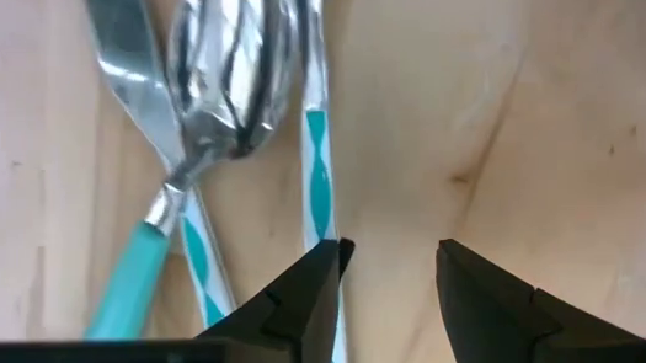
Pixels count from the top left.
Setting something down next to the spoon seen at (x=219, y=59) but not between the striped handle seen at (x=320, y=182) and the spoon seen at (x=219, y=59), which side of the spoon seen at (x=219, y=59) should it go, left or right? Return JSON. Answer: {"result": "left"}
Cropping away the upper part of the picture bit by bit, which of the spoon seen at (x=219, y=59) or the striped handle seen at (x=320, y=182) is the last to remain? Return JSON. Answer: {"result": "the striped handle"}
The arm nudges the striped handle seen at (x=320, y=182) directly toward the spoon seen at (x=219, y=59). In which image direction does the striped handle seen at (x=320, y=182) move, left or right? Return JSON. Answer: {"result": "left"}
